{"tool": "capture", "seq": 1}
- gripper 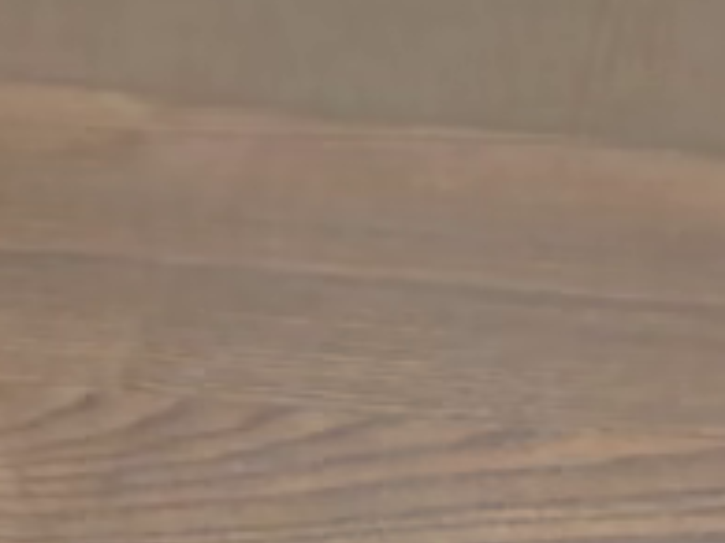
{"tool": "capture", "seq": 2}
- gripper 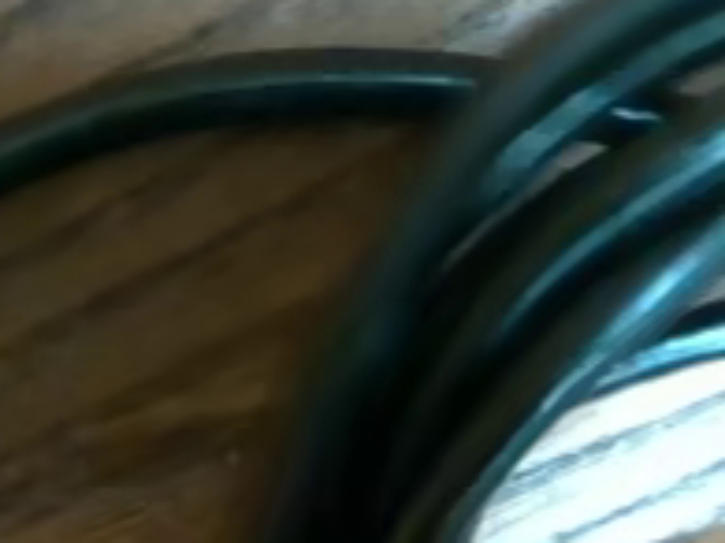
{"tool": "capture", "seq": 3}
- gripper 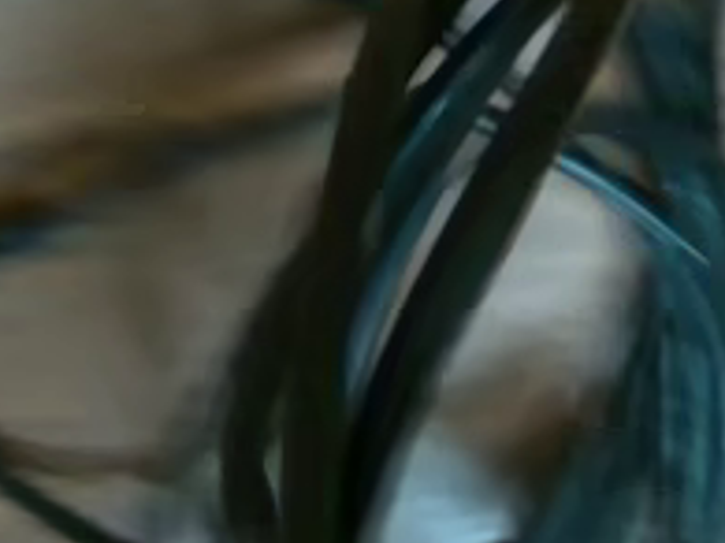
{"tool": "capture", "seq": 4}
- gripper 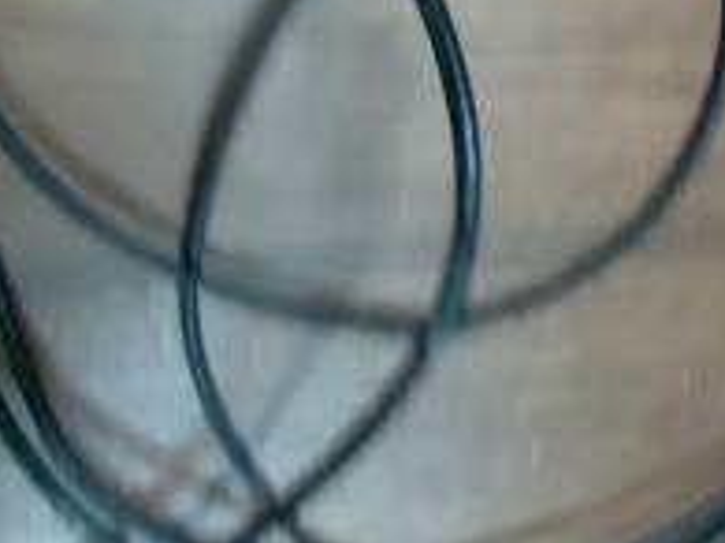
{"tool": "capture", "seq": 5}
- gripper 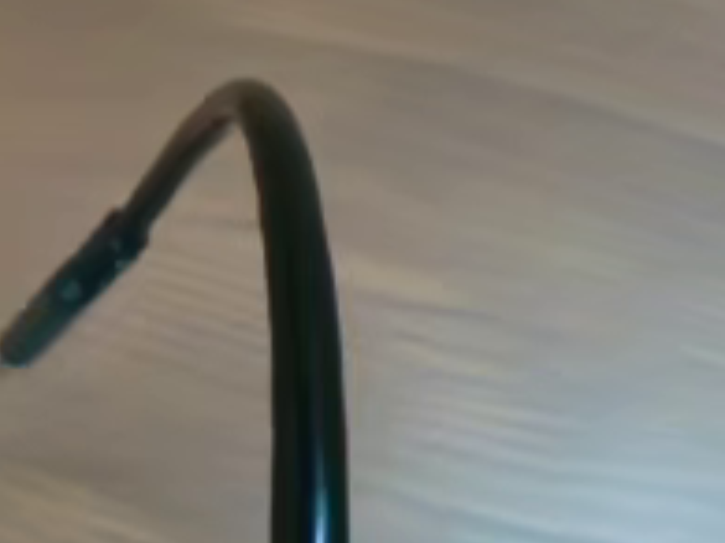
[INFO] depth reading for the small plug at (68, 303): 44.8 cm
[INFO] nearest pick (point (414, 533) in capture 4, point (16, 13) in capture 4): point (16, 13) in capture 4
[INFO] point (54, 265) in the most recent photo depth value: 45.8 cm
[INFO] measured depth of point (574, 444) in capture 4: 31.1 cm
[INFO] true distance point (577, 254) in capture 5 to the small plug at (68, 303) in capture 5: 19.4 cm
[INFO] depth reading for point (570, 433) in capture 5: 44.6 cm
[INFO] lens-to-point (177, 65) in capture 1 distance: 60.9 cm
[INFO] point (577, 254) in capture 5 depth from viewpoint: 46.7 cm
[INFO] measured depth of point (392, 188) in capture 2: 9.2 cm
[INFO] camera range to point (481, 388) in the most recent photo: 45.0 cm
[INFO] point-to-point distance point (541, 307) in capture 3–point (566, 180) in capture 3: 2.2 cm
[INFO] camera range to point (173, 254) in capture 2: 9.1 cm
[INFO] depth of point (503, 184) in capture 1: 57.2 cm
